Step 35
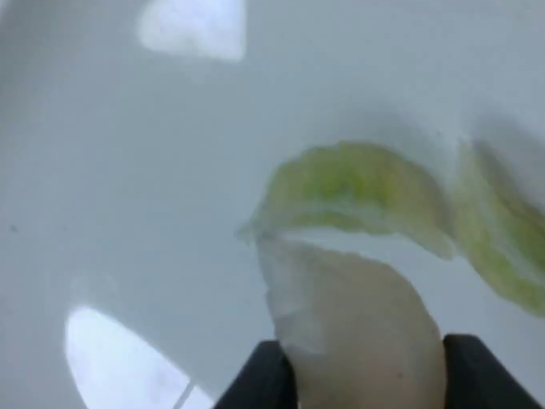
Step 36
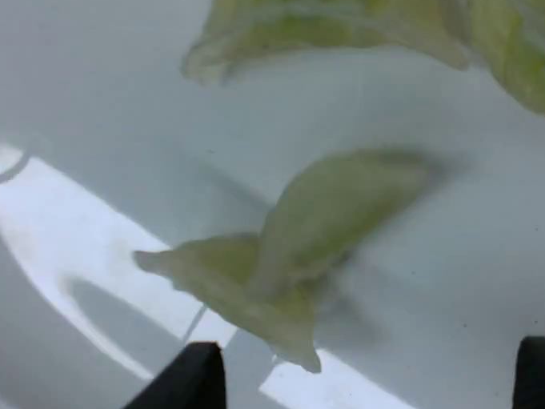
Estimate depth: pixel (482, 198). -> Somewhere near 16.9 cm.
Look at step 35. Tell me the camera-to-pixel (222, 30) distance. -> About 21.1 cm from the camera.
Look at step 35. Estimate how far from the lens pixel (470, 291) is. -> The depth is 21.4 cm.
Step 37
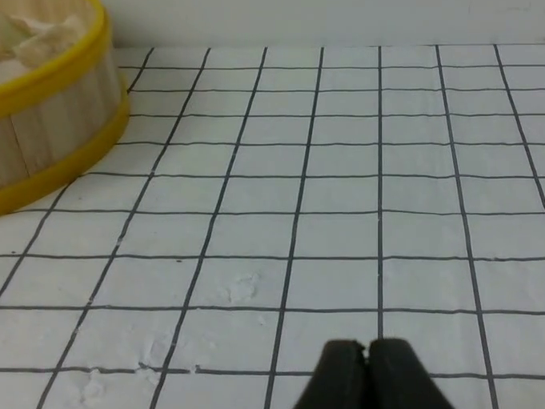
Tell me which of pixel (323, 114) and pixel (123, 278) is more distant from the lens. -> Pixel (323, 114), by depth.
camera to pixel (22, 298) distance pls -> Approximately 36.5 cm.
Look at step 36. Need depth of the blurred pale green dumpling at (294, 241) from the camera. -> It's 18.2 cm away.
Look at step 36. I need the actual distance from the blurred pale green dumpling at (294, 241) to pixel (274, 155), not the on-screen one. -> approx 2.2 cm
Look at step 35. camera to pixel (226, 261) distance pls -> That's 22.9 cm.
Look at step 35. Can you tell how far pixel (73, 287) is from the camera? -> About 24.6 cm.
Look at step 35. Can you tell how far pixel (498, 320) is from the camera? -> It's roughly 21.2 cm from the lens.
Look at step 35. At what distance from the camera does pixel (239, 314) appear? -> That's 23.3 cm.
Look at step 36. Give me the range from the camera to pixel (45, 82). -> Estimated at 18.4 cm.
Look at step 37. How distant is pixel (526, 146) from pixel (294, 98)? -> Straight line: 16.8 cm.
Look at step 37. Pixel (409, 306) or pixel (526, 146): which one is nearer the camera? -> Going with pixel (409, 306).
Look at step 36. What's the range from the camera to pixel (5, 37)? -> The camera is 18.1 cm from pixel (5, 37).
